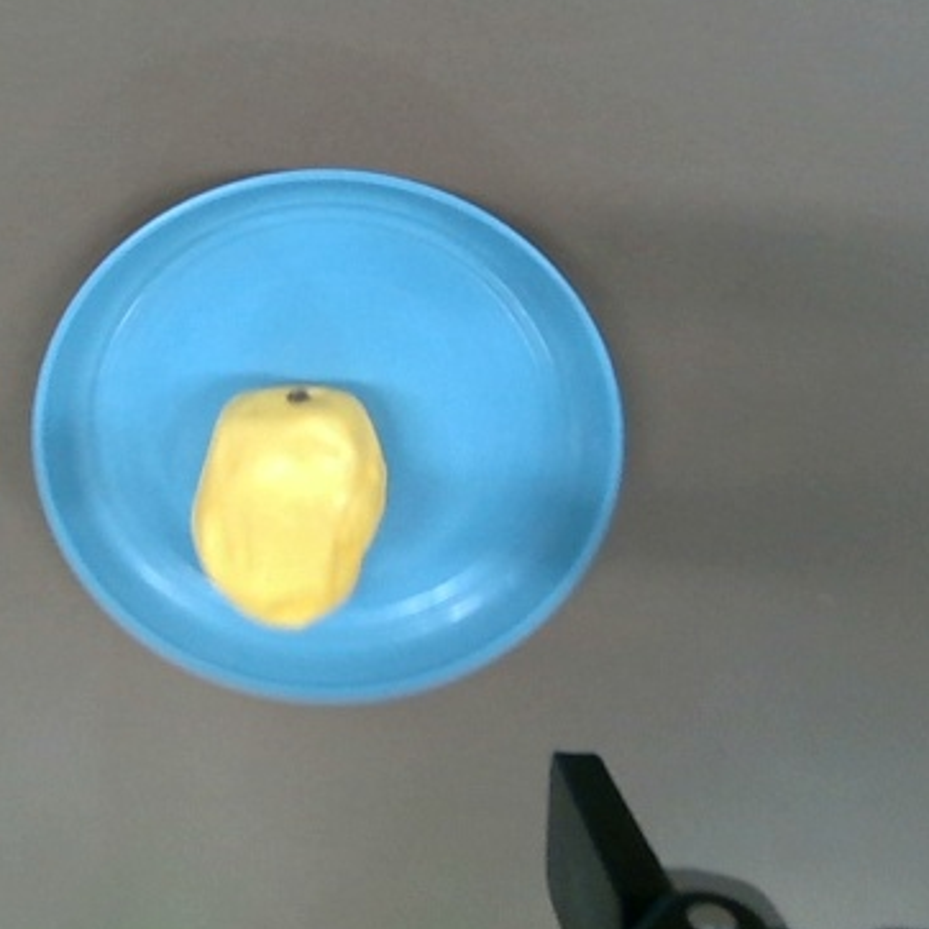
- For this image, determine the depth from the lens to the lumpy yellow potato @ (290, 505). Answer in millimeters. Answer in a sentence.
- Looking through the camera, the lumpy yellow potato @ (290, 505) is about 306 mm away.
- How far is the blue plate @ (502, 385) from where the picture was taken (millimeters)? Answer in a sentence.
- The depth of the blue plate @ (502, 385) is 339 mm.
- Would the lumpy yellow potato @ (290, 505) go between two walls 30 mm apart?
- No
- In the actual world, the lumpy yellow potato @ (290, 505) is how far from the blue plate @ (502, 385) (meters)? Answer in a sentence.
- The lumpy yellow potato @ (290, 505) and the blue plate @ (502, 385) are 0.087 m apart.
